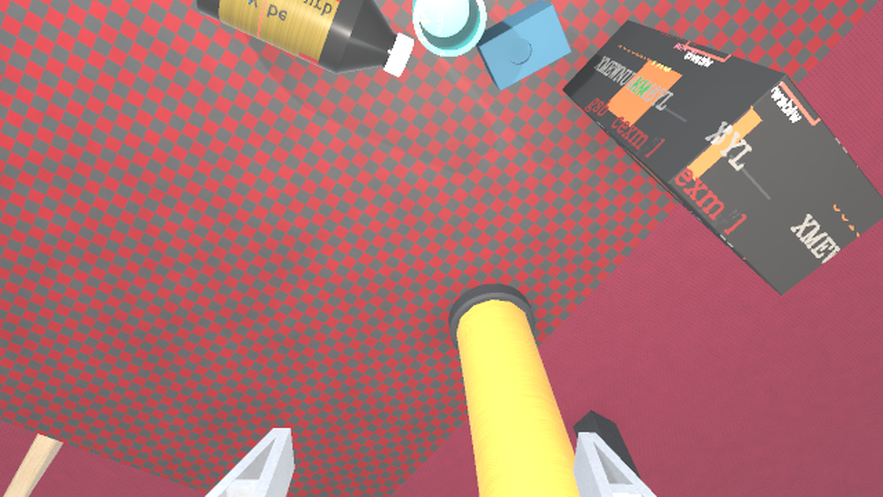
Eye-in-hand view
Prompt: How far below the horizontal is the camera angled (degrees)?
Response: Approx. 61 deg

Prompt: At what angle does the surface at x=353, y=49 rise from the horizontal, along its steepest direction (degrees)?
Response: Approx. 35 deg

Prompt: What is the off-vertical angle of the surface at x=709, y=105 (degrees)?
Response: Approx. 0 deg

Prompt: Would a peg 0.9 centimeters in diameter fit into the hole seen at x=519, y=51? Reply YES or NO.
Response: YES

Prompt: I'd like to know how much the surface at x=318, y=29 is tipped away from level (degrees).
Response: Approx. 6 deg

